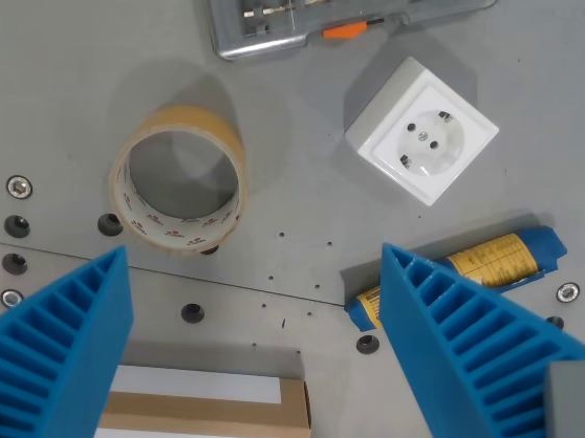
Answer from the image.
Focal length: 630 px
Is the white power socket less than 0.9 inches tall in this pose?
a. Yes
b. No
b.

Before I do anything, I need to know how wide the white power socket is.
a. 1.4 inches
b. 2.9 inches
b.

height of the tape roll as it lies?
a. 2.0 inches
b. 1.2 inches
a.

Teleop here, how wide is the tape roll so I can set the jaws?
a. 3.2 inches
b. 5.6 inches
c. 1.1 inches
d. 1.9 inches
a.

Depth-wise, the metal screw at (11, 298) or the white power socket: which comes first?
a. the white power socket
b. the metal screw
a.

